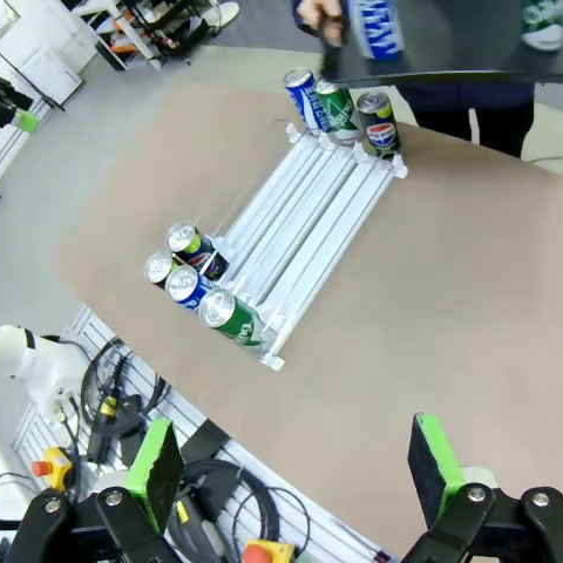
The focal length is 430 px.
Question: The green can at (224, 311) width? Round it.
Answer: About 2 in across.

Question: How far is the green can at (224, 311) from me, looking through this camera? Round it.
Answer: Roughly 20 in from the viewpoint.

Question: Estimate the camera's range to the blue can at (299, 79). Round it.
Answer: It's 26 in away.

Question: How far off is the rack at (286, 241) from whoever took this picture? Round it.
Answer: Depth: 27 in.

